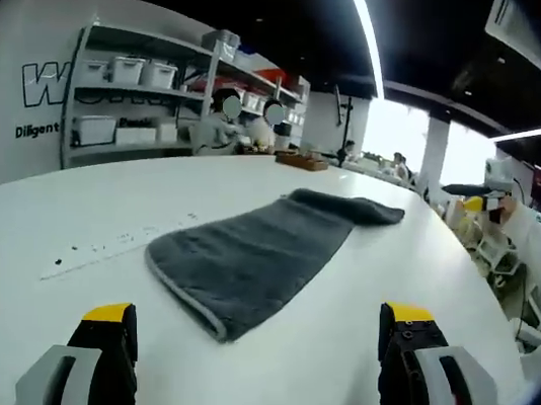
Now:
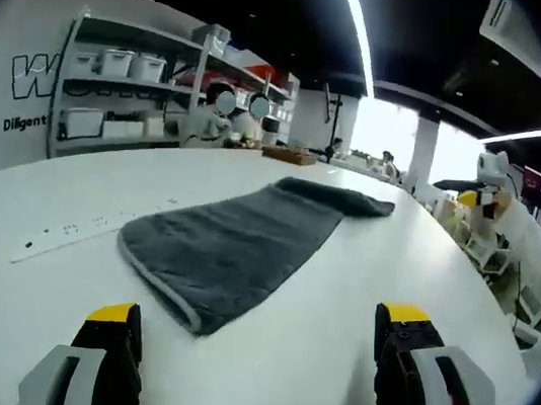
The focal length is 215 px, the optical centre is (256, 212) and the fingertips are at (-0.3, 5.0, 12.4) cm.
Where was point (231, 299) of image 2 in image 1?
[250, 310]
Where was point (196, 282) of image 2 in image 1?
[217, 295]
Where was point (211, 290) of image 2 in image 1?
[230, 302]
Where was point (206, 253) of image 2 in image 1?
[225, 268]
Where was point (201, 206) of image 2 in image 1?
[219, 221]
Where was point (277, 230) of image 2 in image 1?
[289, 243]
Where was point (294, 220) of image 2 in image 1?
[306, 232]
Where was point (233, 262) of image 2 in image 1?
[250, 276]
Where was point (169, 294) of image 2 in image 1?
[198, 307]
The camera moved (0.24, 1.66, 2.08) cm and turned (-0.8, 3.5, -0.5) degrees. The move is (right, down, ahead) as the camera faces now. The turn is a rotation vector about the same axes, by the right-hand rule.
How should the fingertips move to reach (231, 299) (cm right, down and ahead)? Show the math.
Same point in image 1: (250, 310)
Lens distortion: small
With the camera's turn undone = (250, 310) rotated by (0.8, -3.5, 0.5) degrees = (236, 307)
Parallax in y = 307 - 299 = 8 px, too small to triangulate
Depth by eye: about 14.9 cm
Right of the camera: about -1.8 cm
Down from the camera: about 6.4 cm
From the fingertips = (right, down, depth) - fingertips = (-1.8, 6.4, 14.9) - (-0.3, 5.0, 12.4) = (-1.5, 1.4, 2.5) cm
Would closing now pinch that exact spot? no
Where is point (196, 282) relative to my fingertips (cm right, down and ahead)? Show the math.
Same point in image 1: (217, 295)
Lens distortion: too large to triangulate
Depth by eye: about 15.6 cm
Right of the camera: about -4.7 cm
Down from the camera: about 5.5 cm
From the fingertips = (right, down, depth) - fingertips = (-4.7, 5.5, 15.6) - (-0.3, 5.0, 12.4) = (-4.4, 0.5, 3.2) cm
Would closing now pinch that exact spot? no
